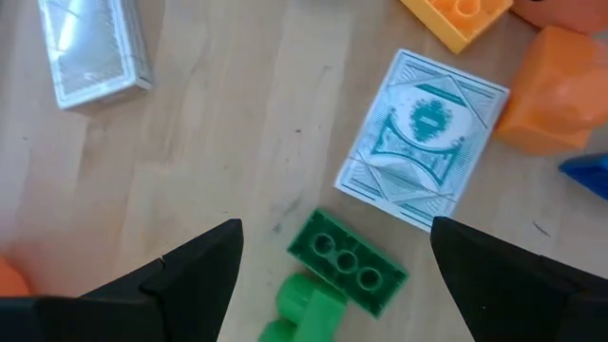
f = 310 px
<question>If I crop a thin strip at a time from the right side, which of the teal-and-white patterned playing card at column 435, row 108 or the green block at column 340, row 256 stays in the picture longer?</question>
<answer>the green block</answer>
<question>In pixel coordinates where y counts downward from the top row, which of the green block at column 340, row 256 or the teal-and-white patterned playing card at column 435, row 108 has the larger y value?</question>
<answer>the green block</answer>
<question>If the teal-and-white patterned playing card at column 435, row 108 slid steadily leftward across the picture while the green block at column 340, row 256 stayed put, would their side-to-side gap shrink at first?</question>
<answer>yes</answer>
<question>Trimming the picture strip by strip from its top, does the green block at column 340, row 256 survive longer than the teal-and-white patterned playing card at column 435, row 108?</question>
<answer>yes</answer>
